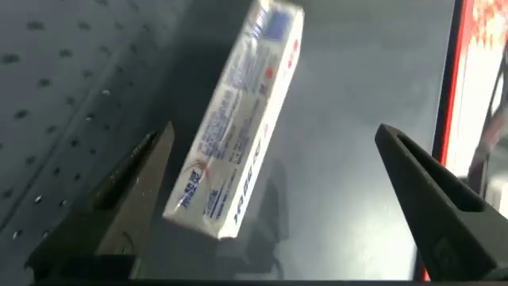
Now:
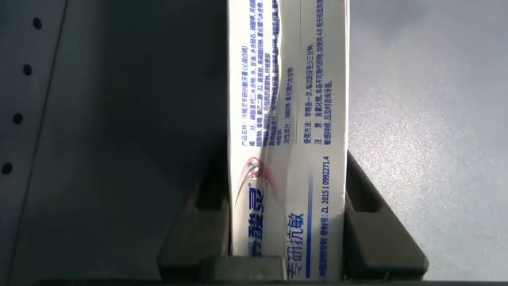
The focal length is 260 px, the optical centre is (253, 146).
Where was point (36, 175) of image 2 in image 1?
[105, 158]
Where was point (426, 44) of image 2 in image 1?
[329, 135]
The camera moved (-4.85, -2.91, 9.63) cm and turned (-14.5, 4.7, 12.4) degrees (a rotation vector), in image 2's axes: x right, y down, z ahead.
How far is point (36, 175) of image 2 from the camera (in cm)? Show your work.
Same point in image 1: (105, 158)
Lens distortion: small
Without the rotation = (105, 158) rotated by (14.5, -4.7, -12.4) degrees = (74, 127)
Disparity in y = 127 - 175 = -48 px
Pixels from centre = 127 - 146 = -19 px
Depth = (focal length * move down - pixels from centre * move ahead) / disparity = (260 * (-2.91) - (-19) * 9.63) / (-48) = (-756.6 - (-182.97)) / (-48) = -573.63 / (-48) = 12.0 cm
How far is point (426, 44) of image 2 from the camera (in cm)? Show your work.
Same point in image 1: (329, 135)
Lens distortion: small
Without the rotation = (329, 135) rotated by (14.5, -4.7, -12.4) degrees = (298, 54)
Disparity in x = 298 - 426 = -128 px
Pixels from centre = 298 - 253 = 45 px
Depth = (focal length * move right - pixels from centre * move ahead) / disparity = (260 * (-4.85) - 45 * 9.63) / (-128) = (-1261 - 433.35) / (-128) = -1694.35 / (-128) = 13.2 cm
